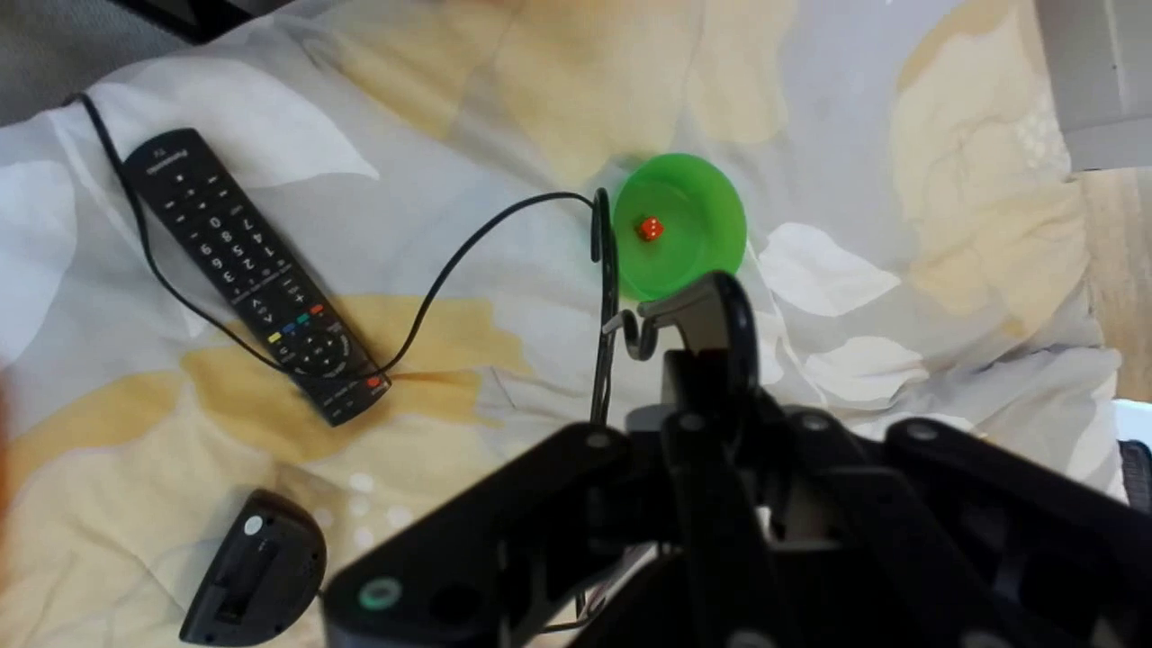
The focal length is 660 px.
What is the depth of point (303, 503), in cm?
46.4
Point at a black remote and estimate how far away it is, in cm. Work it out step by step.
Pixel: (182, 181)
Edge pixels: (148, 140), (369, 406)
Size in the image = sqrt((369 - 148)**2 + (406 - 140)**2) = 346 px
Physical size ~ 21.3 cm
Depth = focal length * physical size / size in the image = 660 * 21.3 / 346 = 40.6 cm
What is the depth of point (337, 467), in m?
0.470
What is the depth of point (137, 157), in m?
0.399
